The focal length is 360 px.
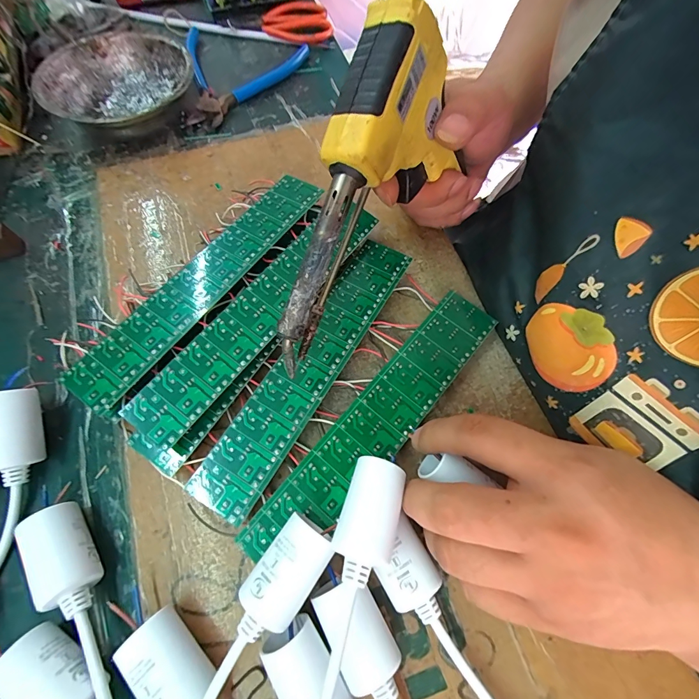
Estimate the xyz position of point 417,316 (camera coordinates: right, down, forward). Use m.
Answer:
(0.049, -0.024, 0.262)

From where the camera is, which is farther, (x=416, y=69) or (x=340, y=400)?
(x=340, y=400)

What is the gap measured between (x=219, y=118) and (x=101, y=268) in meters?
0.18

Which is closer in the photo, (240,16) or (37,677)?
(37,677)

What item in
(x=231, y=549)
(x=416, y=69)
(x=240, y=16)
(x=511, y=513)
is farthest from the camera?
(x=240, y=16)

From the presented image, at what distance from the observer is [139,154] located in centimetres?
32.2

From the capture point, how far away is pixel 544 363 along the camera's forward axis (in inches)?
8.25

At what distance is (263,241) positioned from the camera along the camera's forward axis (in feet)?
0.80

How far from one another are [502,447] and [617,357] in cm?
8.2

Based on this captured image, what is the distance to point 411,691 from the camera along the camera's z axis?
0.18 metres

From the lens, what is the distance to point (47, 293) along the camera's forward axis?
267mm

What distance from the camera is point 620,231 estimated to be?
0.565ft

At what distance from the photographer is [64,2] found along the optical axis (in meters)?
0.38

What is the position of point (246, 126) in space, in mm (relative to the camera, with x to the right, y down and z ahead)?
(-98, -212, 342)

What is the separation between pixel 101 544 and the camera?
20.5cm

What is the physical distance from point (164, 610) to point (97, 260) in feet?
0.81

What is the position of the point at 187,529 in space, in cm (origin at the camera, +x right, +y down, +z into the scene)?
(-9.2, 10.2, 20.5)

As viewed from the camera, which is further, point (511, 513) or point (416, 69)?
point (416, 69)

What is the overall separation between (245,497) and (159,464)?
0.173 feet

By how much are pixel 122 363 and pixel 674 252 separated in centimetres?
28.6

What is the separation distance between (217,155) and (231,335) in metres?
0.20

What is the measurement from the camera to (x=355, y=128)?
0.16 meters

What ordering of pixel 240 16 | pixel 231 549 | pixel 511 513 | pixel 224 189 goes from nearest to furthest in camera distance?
pixel 511 513 < pixel 231 549 < pixel 224 189 < pixel 240 16
